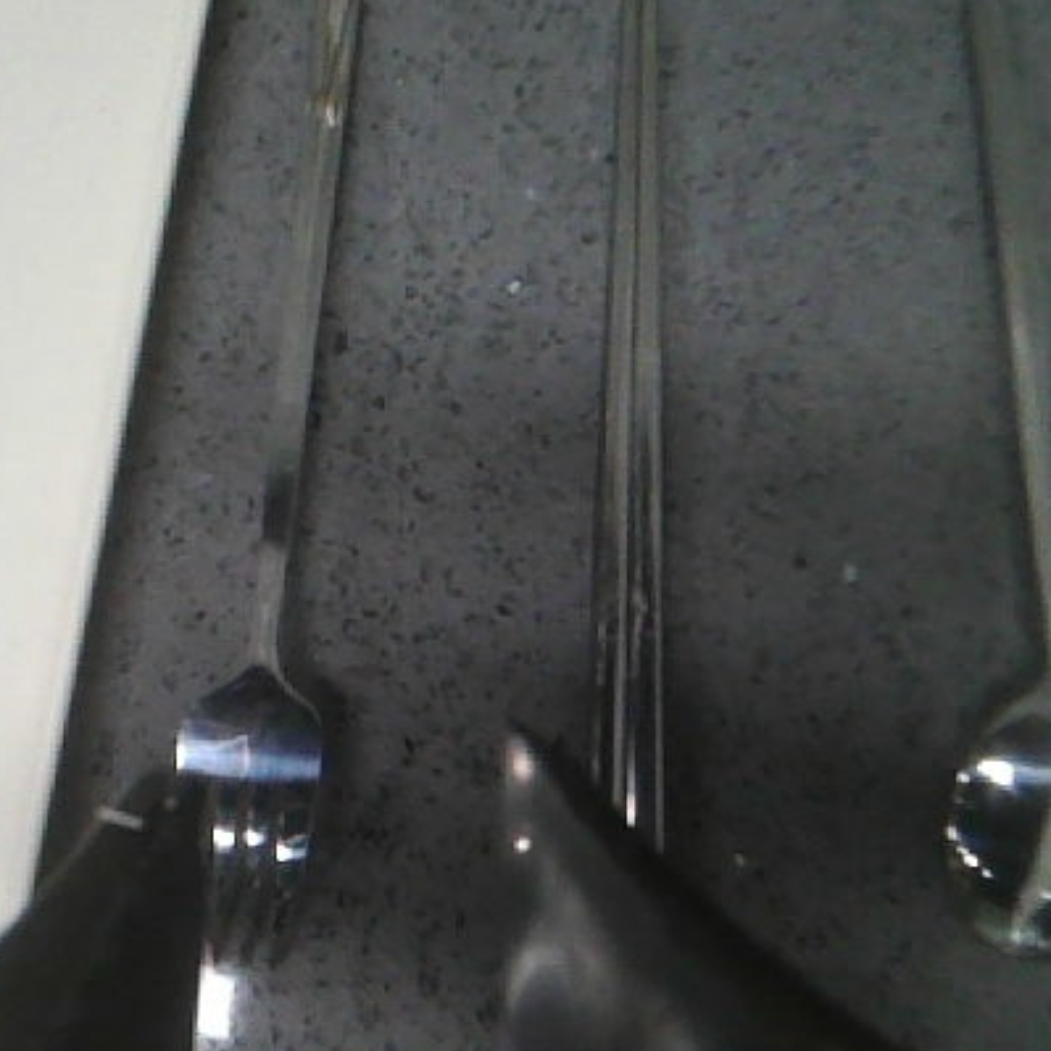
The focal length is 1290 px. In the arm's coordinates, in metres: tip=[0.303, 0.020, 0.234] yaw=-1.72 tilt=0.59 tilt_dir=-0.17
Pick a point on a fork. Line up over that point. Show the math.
Fork: at (251, 736)
Where the gripper would land: (354, 837)
Error right in the picture ≈ -0.017 m
Error up in the picture ≈ 0.017 m
Picture right, in the arm's axes = (cos(yaw), sin(yaw)) = (cos(-1.72), sin(-1.72)) = (-0.149, -0.989)
Picture up, in the arm's axes = (-sin(yaw), cos(yaw)) = (0.989, -0.149)
Move = error right × picture right + error up × picture up = -0.017 × (-0.149, -0.989) + 0.017 × (0.989, -0.149) = (0.019, 0.014) m
Goal = tip + move = (0.303, 0.020) + (0.019, 0.014) = (0.322, 0.034) m
Distance to move = √(0.019² + 0.014²) = 0.024 m
Already lined up (within 0.02 m)? 0.024 ≥ 0.02, so no
